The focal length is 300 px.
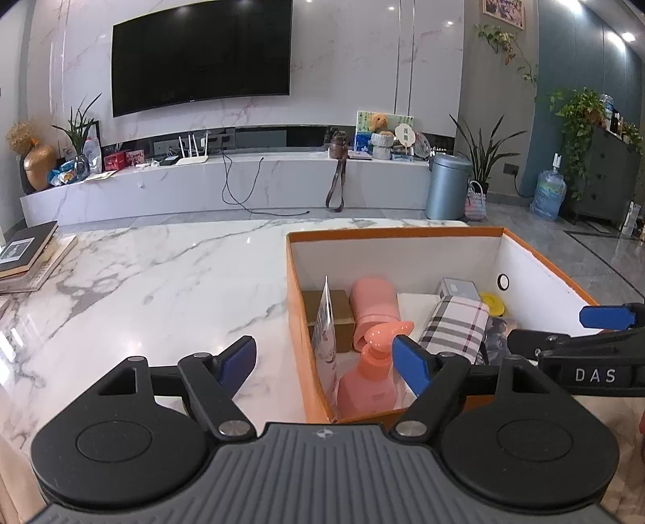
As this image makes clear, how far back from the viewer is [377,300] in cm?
31.9

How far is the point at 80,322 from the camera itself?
32.3 centimetres

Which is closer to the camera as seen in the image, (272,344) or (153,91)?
(272,344)

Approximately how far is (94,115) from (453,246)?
238.5 centimetres

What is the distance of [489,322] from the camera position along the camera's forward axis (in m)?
0.327

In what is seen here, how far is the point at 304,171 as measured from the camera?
1705 mm

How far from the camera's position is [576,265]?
138.0 centimetres

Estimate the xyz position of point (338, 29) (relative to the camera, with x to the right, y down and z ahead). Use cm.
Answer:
(8.7, -150.2, 144.8)

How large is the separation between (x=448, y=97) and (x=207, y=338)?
7.103 feet

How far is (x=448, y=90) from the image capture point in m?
1.714

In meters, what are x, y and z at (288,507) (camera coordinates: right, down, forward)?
(-0.006, 0.040, 0.038)

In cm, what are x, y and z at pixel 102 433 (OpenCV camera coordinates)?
(-5.0, 3.7, 4.6)

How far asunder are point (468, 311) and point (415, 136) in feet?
6.161

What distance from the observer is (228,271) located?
453mm

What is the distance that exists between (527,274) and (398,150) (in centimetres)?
171.2

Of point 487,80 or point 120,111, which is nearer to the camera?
point 120,111

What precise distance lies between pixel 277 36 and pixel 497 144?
161.8 centimetres

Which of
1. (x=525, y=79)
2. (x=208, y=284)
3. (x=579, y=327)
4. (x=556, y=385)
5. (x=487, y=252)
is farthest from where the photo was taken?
(x=525, y=79)

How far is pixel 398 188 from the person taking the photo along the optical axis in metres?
1.817

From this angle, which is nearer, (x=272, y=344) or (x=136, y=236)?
(x=272, y=344)

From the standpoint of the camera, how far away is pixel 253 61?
145.3 centimetres

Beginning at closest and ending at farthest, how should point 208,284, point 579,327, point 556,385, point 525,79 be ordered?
point 556,385
point 579,327
point 208,284
point 525,79

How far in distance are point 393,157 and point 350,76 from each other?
23.93 inches
